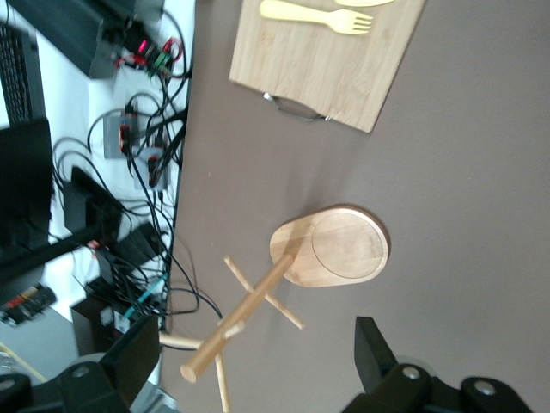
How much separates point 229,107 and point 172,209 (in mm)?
280

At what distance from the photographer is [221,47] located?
0.534m

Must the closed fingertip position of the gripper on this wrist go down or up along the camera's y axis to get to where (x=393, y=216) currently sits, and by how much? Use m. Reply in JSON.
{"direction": "up", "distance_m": 0.053}

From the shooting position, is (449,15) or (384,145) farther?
(384,145)

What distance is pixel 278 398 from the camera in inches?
31.32

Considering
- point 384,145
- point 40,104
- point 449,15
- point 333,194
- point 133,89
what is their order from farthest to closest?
1. point 40,104
2. point 133,89
3. point 333,194
4. point 384,145
5. point 449,15

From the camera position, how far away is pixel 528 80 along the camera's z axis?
37.9cm

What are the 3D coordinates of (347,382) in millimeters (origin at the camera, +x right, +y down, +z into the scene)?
(143, 352, 677)

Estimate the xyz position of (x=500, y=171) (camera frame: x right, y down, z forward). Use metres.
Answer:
(0.286, -0.049, 0.423)

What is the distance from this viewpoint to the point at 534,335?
47.7cm

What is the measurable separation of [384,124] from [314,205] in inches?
6.79

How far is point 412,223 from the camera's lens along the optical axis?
50.0 cm

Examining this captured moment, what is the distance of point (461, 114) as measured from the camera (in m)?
0.420

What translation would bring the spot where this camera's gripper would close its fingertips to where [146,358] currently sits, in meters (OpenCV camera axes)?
(-0.044, -0.001, -0.028)

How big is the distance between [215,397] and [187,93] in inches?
31.74

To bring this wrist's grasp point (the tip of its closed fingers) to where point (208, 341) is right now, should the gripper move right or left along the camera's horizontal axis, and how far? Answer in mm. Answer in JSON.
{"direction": "left", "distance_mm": 78}

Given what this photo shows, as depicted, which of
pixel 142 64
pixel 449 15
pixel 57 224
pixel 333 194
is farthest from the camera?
pixel 57 224

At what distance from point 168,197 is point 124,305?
37.6 cm

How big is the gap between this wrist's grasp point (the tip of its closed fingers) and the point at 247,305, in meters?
0.305

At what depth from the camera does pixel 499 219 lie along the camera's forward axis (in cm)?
44.4

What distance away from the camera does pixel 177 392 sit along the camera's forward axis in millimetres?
1016

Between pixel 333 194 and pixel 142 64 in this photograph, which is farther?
pixel 142 64

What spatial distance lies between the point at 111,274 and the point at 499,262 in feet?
2.797

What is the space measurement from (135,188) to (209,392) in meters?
0.605

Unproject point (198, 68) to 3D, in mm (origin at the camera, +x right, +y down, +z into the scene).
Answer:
(-136, -243, 568)

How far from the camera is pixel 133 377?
0.124m

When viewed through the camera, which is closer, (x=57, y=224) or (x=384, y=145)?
(x=384, y=145)
